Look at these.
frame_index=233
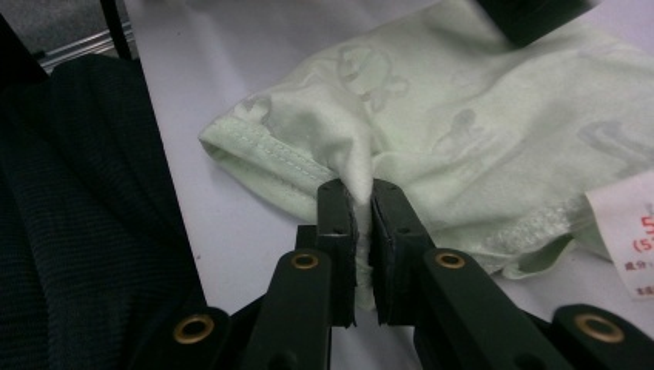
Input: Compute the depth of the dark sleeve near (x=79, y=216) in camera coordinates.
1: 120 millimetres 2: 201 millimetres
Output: 2
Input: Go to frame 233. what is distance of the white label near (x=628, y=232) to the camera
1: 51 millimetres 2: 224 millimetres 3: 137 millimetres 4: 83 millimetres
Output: 4
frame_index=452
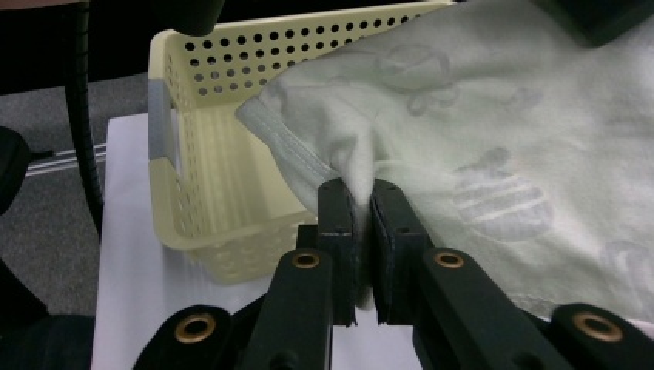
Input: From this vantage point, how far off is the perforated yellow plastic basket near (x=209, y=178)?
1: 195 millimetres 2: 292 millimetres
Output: 2
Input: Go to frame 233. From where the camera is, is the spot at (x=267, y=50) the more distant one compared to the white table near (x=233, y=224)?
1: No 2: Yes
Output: 2
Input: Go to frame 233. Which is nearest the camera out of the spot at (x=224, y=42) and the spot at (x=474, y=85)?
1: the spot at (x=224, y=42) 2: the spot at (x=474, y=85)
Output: 2
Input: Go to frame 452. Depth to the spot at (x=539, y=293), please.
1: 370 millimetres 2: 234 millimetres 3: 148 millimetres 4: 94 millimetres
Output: 4
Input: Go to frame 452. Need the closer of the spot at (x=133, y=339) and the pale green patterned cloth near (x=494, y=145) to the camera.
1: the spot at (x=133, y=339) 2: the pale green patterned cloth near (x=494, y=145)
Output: 2
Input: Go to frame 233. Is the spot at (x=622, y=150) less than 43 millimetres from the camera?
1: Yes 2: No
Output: 2
